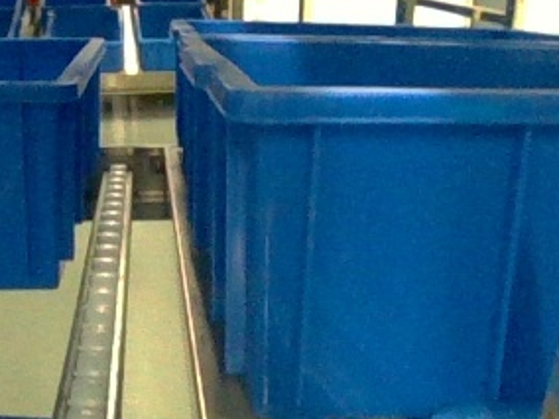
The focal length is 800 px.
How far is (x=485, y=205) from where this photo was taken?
0.39 metres

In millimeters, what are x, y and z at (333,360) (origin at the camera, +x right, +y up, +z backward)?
(25, -74, -405)

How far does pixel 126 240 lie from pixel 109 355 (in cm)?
25.5

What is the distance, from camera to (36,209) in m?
0.60

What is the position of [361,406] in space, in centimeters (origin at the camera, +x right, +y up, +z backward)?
(3.9, -9.8, -41.4)

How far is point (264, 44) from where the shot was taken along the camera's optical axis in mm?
679

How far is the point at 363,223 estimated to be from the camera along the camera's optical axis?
38.3cm

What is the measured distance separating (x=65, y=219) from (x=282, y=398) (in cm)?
30.3

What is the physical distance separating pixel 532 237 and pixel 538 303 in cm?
3.6

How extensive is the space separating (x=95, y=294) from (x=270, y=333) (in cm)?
27.2

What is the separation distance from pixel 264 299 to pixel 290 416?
0.07 m

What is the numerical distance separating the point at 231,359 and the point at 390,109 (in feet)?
0.52

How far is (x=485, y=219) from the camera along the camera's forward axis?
0.39 metres

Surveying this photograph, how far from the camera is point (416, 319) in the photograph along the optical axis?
1.326 feet

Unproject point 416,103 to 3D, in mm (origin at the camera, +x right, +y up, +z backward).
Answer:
(60, 48, -363)

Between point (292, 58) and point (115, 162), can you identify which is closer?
point (292, 58)

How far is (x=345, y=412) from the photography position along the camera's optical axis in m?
0.41

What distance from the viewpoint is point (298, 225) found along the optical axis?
0.38 metres

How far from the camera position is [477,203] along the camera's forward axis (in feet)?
1.27
